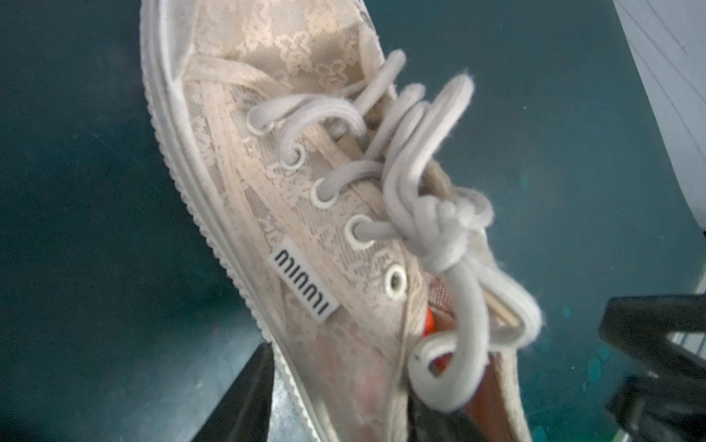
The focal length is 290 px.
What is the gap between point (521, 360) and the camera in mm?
217

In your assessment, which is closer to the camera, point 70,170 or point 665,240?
point 70,170

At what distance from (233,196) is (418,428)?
0.080 metres

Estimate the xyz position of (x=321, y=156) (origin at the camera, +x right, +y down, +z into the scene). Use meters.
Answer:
(-0.010, -0.020, 0.094)

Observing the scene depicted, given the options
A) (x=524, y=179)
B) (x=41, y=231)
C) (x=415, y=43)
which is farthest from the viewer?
(x=524, y=179)

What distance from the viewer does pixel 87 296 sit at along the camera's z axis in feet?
0.370

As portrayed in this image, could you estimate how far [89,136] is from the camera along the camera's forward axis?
4.40 inches

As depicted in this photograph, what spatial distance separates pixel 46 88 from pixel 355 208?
129 mm

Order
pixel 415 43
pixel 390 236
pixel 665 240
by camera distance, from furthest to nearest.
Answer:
pixel 665 240 > pixel 415 43 > pixel 390 236

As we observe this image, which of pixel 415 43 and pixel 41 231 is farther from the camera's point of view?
pixel 415 43

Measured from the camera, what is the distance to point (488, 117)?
20.7 cm

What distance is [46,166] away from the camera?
106 mm

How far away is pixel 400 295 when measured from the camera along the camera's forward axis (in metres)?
0.081

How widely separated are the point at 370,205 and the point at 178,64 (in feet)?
0.250

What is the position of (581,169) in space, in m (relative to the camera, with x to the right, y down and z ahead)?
(0.191, -0.042, 0.252)

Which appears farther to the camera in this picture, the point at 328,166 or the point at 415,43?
the point at 415,43

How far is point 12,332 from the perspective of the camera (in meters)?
0.104

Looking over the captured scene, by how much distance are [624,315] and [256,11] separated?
0.173m

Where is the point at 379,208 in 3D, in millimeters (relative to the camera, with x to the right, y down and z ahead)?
(8, -4, 87)

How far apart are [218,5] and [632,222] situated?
0.366 m

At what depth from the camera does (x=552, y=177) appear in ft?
0.775

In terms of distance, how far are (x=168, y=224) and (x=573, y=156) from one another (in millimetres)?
294

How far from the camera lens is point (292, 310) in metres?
0.093
